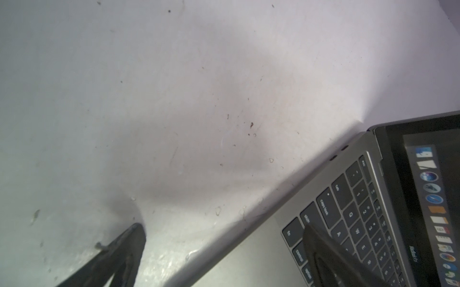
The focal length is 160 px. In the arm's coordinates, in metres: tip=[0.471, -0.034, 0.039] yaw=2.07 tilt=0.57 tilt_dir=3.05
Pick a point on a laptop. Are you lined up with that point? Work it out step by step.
Laptop: pixel (381, 196)
Going straight down, the gripper lands at: (217, 218)
Offset right in the picture: about 0.159 m
Offset up in the picture: about 0.000 m
Picture right, in the arm's axes = (cos(yaw), sin(yaw)) = (cos(2.07), sin(2.07)) = (-0.479, 0.878)
Picture up, in the arm's axes = (-sin(yaw), cos(yaw)) = (-0.878, -0.479)
Move = offset right * picture right + offset up * picture up = 0.159 * (-0.479, 0.878) + 0.000 * (-0.878, -0.479) = (-0.076, 0.140) m
Goal = tip + move = (0.471, -0.034) + (-0.076, 0.140) = (0.395, 0.106) m
Distance to move = sqrt((-0.076)^2 + 0.140^2) = 0.159 m
Lined up (within 0.02 m)? 0.159 >= 0.02, so no
